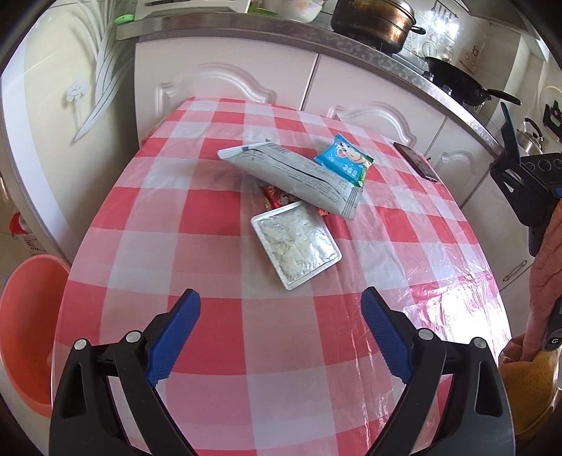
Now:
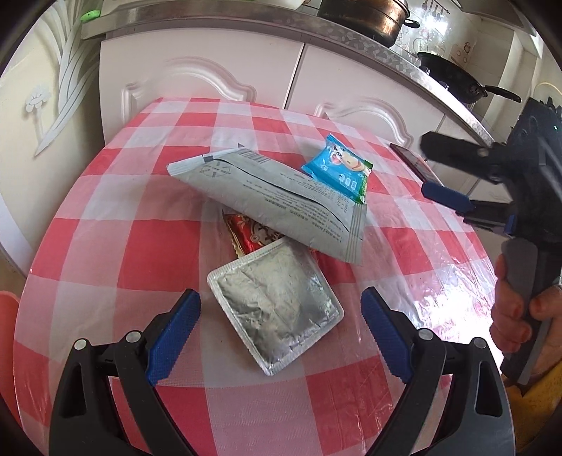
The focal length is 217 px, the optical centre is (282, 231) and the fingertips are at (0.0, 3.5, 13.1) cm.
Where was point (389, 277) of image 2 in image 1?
[379, 240]
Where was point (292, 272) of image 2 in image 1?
[306, 222]
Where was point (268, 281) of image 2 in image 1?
[290, 226]
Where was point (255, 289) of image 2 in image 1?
[281, 230]
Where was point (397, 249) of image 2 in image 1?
[388, 223]
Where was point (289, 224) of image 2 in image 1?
[304, 192]
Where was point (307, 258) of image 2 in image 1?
[316, 215]
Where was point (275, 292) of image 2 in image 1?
[294, 233]
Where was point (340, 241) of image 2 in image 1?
[339, 204]
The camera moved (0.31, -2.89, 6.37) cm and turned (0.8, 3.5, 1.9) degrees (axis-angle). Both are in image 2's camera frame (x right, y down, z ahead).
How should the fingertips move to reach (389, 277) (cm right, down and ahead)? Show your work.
In image 1: (379, 240)
Lens distortion: too large to triangulate
Depth ≈ 16.4 cm
Right of the camera ≈ 9.1 cm
Down from the camera ≈ 3.8 cm
Offset = (right, down, depth) - fingertips = (9.1, 3.8, 16.4) - (0.0, 3.5, 13.1) = (9.1, 0.3, 3.3) cm
Between the fingers? no
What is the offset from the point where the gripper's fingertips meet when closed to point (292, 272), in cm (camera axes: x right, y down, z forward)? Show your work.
In image 1: (306, 222)
Lens distortion: small
With the camera's turn undone = (306, 222) rotated by (-0.8, -3.5, -1.9) degrees = (292, 225)
Parallax in y = 225 - 272 = -47 px
Pixels from centre = 225 - 231 = -6 px
Depth = (focal length × move down - pixels from centre × move ahead) / parallax = (217 × (-2.89) - (-6) × 6.37) / (-47) = (-627.13 - (-38.22)) / (-47) = -588.91 / (-47) = 12.5 cm
Right of the camera = (x - centre x) × depth / focal length = (292 - 282) × 12.5 / 217 = 0.6 cm
Down from the camera = (y - centre y) × depth / focal length = (272 - 231) × 12.5 / 217 = 2.4 cm
Offset = (right, down, depth) - fingertips = (0.6, 2.4, 12.5) - (0.0, 3.5, 13.1) = (0.6, -1.1, -0.6) cm
Between the fingers? maybe
